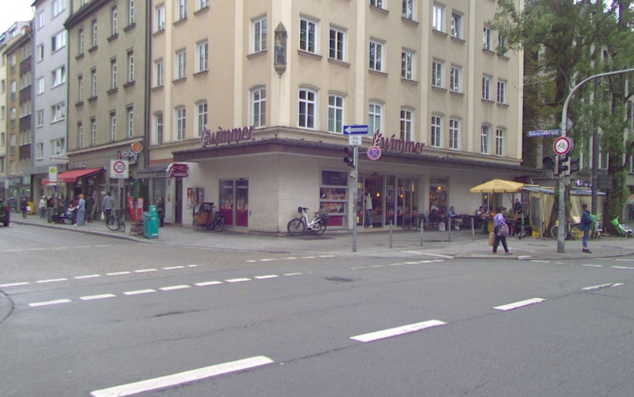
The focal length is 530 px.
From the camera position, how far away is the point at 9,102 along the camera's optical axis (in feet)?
174

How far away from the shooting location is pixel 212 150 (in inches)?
898

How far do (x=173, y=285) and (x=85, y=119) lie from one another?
3220cm

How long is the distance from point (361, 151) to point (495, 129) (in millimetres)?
14586

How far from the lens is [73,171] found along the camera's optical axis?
123 ft

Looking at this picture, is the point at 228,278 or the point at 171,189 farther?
the point at 171,189

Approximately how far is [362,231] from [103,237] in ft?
36.7

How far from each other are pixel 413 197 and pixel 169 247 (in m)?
15.2

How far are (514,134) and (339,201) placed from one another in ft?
54.0

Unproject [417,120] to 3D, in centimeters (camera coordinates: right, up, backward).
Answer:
(518, 386, -2816)

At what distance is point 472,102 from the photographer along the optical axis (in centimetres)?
3164

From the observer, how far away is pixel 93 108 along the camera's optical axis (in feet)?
120

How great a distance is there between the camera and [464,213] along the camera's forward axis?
31067mm

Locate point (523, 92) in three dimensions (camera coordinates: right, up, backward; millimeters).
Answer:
(13381, 6623, -35849)

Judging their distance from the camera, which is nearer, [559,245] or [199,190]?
[559,245]

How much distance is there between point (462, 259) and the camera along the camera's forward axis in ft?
48.6

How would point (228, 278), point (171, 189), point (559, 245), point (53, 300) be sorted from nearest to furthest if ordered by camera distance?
point (53, 300), point (228, 278), point (559, 245), point (171, 189)

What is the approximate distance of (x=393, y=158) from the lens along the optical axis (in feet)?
80.4

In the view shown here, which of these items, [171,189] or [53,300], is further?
[171,189]

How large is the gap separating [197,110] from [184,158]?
323 centimetres

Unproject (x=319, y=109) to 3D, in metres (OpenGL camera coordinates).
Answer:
(0.09, 3.73, -23.32)

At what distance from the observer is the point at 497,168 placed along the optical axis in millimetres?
31013

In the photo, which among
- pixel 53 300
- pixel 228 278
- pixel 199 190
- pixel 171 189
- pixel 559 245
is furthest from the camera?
pixel 171 189
